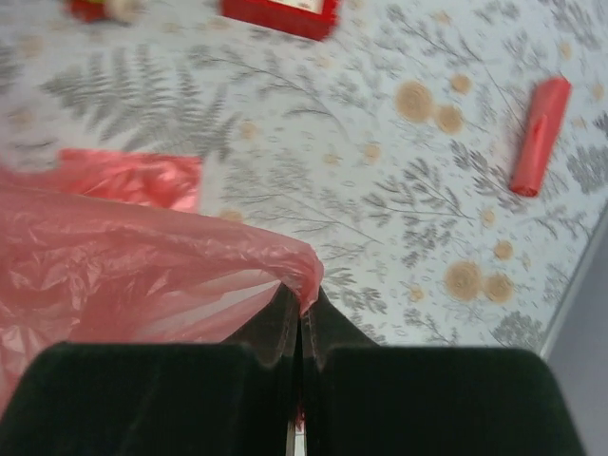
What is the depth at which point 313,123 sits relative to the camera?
1.117ft

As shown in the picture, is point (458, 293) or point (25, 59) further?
point (458, 293)

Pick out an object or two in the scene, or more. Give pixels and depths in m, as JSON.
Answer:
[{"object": "red stick", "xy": [539, 136], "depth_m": 0.361}]

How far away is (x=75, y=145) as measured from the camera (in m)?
0.30

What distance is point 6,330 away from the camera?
279 mm

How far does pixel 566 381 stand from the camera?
1.271ft

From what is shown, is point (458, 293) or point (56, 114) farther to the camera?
point (458, 293)

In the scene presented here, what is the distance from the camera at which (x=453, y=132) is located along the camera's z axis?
0.37m

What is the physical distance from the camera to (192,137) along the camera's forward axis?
320 millimetres

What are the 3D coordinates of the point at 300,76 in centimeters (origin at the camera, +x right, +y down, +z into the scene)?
(-0.3, -14.2, 33.8)

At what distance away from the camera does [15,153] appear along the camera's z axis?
29.4cm

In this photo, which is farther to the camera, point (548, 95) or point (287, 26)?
point (548, 95)

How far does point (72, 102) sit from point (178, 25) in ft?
0.36

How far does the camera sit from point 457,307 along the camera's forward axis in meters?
0.37

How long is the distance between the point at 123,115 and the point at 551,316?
18.10 inches

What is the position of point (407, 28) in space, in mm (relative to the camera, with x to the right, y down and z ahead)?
(100, -198, 359)

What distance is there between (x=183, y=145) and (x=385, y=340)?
10.01 inches

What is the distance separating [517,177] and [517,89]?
94mm
